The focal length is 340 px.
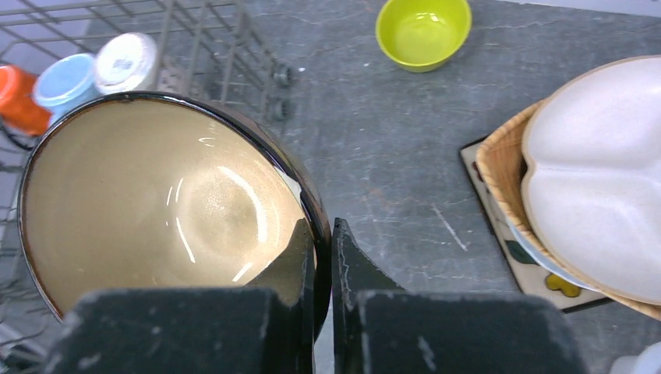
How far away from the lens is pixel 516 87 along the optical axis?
1.391ft

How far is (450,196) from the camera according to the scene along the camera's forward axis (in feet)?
1.392

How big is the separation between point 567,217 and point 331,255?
28.5 cm

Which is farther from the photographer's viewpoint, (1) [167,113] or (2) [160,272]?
(2) [160,272]

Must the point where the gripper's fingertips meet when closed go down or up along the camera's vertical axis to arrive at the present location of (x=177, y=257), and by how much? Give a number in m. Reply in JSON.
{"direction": "down", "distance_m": 0.021}

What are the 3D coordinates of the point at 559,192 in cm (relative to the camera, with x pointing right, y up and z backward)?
(20.6, -0.4, -29.8)

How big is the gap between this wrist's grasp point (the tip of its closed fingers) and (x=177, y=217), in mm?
87

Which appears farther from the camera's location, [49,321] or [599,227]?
[49,321]

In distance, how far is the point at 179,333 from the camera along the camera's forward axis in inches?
1.25

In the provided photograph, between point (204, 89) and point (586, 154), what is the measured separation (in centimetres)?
51.6

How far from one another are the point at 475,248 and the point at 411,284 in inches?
3.53

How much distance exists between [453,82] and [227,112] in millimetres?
403

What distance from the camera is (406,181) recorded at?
1.449 feet

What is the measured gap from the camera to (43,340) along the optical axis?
0.546 meters

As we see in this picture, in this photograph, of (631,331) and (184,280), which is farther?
(631,331)

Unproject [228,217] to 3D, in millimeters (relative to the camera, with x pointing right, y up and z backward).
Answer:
(-54, -16, -181)

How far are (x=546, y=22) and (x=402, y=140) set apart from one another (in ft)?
0.766

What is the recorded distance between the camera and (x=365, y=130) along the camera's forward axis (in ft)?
1.532

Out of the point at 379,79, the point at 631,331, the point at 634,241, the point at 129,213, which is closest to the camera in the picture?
the point at 129,213

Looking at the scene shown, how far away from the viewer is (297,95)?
0.503 meters

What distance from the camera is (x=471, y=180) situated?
0.410 metres

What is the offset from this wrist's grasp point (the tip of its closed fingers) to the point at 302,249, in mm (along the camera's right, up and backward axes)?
(-7, -2, 45)

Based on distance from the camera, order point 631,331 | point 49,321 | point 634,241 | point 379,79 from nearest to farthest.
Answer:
1. point 634,241
2. point 631,331
3. point 379,79
4. point 49,321

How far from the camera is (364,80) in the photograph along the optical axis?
0.479 m

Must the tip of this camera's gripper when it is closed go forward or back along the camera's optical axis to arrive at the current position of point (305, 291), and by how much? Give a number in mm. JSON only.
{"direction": "back", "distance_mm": 76}

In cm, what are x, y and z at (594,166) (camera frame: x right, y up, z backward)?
(23.4, 1.9, -29.5)

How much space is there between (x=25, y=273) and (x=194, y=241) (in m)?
0.613
